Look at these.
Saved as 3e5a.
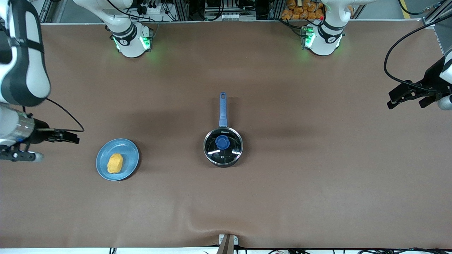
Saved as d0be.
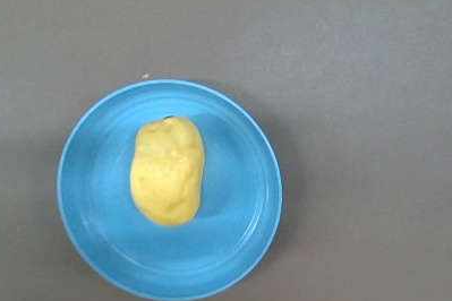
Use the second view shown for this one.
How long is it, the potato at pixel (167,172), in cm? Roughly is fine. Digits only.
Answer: 9
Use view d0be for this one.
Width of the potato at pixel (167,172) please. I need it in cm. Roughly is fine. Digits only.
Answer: 6
